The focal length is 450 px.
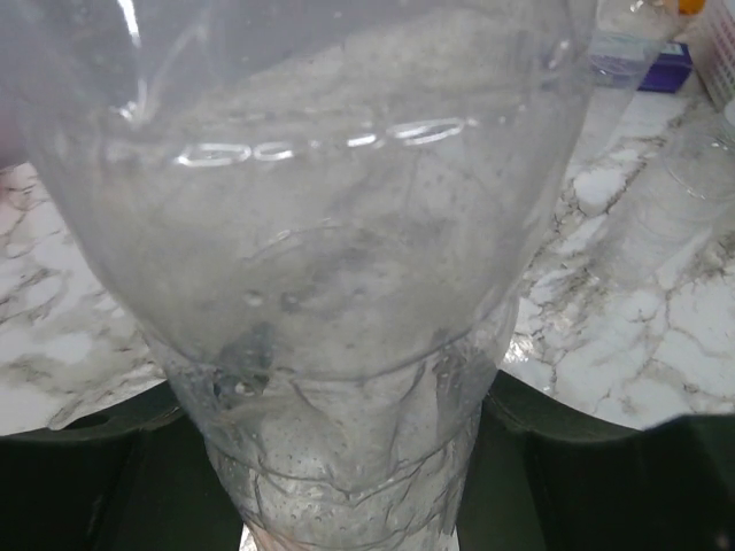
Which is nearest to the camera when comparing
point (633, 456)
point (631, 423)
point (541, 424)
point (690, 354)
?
point (633, 456)

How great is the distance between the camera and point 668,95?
1.863ft

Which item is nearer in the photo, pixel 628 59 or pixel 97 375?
pixel 97 375

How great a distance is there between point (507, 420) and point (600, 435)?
0.115 feet

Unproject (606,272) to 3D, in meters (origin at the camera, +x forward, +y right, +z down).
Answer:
(0.445, 0.235, -0.008)

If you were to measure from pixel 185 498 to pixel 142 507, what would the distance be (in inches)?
0.63

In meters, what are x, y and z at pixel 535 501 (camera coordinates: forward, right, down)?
(0.059, 0.022, 0.029)

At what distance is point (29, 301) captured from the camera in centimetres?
43.2

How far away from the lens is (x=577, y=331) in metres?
0.416

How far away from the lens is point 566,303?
0.430 meters

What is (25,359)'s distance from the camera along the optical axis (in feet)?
1.325

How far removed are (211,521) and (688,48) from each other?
0.774 m

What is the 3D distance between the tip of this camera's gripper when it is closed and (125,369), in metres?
0.334

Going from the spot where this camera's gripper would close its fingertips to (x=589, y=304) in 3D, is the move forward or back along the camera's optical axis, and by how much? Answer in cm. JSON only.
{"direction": "forward", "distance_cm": 28.0}

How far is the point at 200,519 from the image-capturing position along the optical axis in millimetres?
89

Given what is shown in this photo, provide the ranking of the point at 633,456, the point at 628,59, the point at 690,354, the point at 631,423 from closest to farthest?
the point at 633,456
the point at 631,423
the point at 690,354
the point at 628,59

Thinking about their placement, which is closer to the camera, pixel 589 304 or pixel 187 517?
pixel 187 517

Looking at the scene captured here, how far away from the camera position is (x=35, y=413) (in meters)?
0.381

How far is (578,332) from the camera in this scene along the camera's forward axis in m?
0.416

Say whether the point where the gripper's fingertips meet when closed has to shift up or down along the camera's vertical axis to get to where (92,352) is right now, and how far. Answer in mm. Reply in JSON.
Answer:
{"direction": "down", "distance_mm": 47}

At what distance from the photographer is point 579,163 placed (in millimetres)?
516

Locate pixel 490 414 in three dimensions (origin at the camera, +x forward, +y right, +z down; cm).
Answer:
(7.9, 2.1, 2.4)

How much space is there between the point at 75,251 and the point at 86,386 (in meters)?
0.149

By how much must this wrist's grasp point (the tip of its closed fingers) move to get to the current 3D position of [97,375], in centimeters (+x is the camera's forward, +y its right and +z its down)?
(24.8, -23.7, 6.6)

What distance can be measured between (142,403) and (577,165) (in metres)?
0.535

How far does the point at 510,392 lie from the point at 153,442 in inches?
2.58

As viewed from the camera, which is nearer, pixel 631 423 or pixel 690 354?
pixel 631 423
